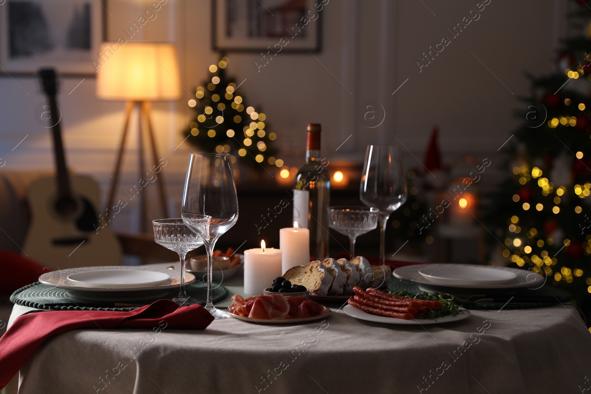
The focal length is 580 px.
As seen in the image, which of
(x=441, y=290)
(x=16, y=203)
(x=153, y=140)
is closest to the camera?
(x=441, y=290)

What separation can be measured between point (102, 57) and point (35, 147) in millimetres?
935

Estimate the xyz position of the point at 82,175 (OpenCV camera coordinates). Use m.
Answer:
(-1.28, -0.13, 3.50)

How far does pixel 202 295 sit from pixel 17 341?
1.34 feet

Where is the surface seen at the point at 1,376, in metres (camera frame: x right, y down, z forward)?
(-0.54, 0.33, 1.07)

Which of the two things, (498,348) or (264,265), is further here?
(264,265)

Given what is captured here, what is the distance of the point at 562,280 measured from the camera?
3.18 m

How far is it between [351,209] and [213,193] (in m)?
0.50

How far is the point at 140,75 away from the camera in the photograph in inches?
143

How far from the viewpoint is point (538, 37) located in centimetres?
449

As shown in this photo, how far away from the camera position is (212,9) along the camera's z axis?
431 centimetres

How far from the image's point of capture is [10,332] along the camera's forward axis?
1121mm

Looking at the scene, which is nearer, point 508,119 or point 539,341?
point 539,341

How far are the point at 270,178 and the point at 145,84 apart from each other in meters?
1.06

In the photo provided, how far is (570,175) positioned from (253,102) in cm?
225

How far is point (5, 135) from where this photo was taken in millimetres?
4265

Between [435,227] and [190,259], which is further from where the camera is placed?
[435,227]

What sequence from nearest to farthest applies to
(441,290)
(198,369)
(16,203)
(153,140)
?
(198,369) < (441,290) < (16,203) < (153,140)

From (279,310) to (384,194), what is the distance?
1.66 feet

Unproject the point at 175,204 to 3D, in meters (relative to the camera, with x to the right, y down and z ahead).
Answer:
(-0.90, 0.06, 4.38)

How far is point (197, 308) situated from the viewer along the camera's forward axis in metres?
1.08

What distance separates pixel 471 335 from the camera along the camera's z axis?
3.37ft

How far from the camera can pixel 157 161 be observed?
404 centimetres
